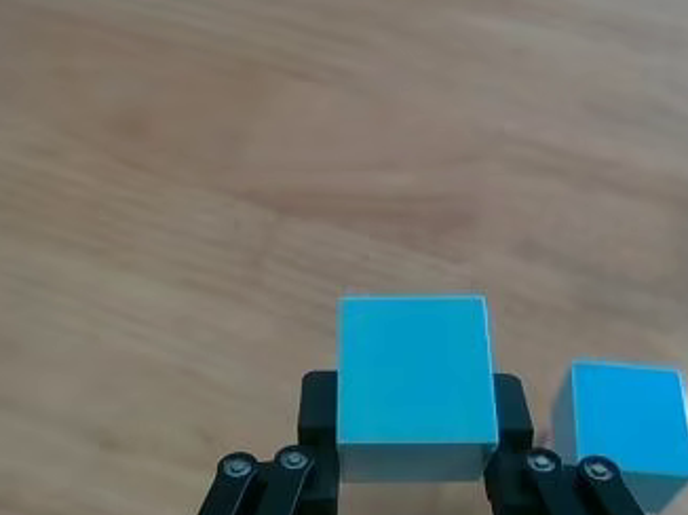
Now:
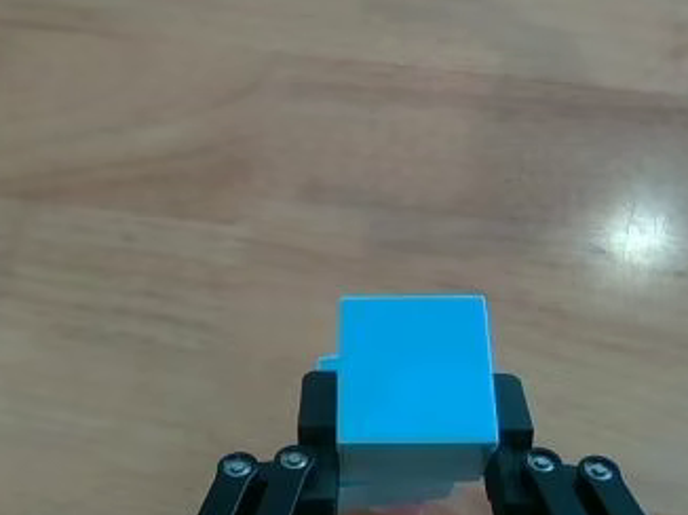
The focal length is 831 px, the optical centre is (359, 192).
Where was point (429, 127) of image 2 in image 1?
[634, 215]
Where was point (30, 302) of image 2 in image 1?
[278, 294]
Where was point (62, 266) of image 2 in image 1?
[307, 270]
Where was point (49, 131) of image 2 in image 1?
[304, 160]
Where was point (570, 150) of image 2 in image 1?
out of view
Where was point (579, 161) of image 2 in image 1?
out of view
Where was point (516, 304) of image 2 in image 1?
out of view
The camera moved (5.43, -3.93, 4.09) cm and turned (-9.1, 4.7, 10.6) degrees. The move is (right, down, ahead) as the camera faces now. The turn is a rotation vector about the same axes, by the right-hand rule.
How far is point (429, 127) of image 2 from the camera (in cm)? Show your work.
In image 1: (634, 215)
Lens distortion: small
With the camera's turn undone = (634, 215) rotated by (9.1, -4.7, -10.6) degrees = (551, 40)
Shift in x = 551 - 429 = 122 px
Pixels from centre = 551 - 359 = 192 px
Depth = (focal length * move right - pixels from centre * move ahead) / shift = (831 * 5.43 - 192 * 4.09) / 122 = (4512.33 - 785.28) / 122 = 3727.05 / 122 = 30.5 cm
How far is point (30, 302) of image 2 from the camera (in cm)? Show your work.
In image 1: (278, 294)
Lens distortion: small
With the camera's turn undone = (278, 294) rotated by (9.1, -4.7, -10.6) degrees = (218, 182)
Shift in x = 218 - 30 = 188 px
Pixels from centre = 218 - 359 = -141 px
Depth = (focal length * move right - pixels from centre * move ahead) / shift = (831 * 5.43 - (-141) * 4.09) / 188 = (4512.33 - (-576.69)) / 188 = 5089.02 / 188 = 27.1 cm
